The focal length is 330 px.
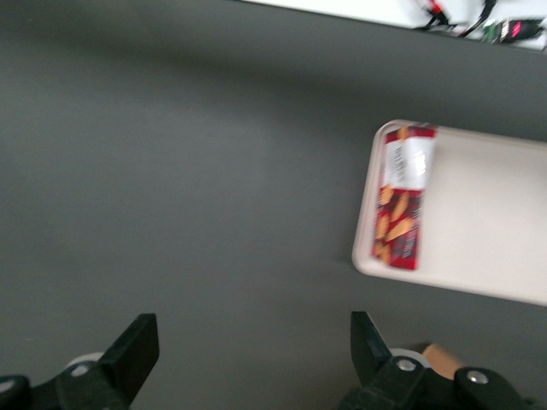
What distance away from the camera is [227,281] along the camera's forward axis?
59.7 centimetres

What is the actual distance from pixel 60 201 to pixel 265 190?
1.237ft

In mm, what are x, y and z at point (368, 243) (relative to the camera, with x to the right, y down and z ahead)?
(162, 60, 578)

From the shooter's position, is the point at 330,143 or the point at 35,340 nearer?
the point at 330,143

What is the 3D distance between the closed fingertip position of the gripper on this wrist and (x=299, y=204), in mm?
425

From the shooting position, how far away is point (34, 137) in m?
0.596

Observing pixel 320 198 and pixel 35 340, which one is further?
pixel 35 340

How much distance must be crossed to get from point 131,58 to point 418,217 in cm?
54.3

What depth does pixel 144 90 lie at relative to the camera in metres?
0.580

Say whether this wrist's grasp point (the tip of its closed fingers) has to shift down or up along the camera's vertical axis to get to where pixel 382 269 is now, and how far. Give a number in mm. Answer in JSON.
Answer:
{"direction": "down", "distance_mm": 53}

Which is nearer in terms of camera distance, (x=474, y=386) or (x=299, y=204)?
(x=474, y=386)

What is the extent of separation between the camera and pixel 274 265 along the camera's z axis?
1.939ft

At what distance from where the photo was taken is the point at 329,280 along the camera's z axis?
1.929 feet

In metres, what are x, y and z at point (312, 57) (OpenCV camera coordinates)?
(0.062, -0.259, 0.562)

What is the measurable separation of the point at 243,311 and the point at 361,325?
0.498m

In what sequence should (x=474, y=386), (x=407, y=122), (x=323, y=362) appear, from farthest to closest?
(x=323, y=362) > (x=407, y=122) > (x=474, y=386)

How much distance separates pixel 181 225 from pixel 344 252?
0.293m

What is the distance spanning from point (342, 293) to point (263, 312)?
145 millimetres

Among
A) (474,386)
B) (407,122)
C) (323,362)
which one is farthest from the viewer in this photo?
(323,362)

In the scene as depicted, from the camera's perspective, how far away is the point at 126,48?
0.576 metres

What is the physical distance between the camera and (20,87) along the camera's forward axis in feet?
1.938

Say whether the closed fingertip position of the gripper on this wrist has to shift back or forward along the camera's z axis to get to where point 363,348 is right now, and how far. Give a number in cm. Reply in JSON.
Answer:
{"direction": "back", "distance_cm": 3.8}

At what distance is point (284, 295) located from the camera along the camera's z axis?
0.594 m

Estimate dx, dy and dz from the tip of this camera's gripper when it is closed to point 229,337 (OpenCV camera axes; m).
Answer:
(-0.073, 0.183, 0.441)

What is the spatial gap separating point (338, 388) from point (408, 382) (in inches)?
22.88

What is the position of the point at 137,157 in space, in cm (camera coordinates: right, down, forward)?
(-24.8, -9.3, 58.9)

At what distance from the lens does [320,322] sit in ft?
1.949
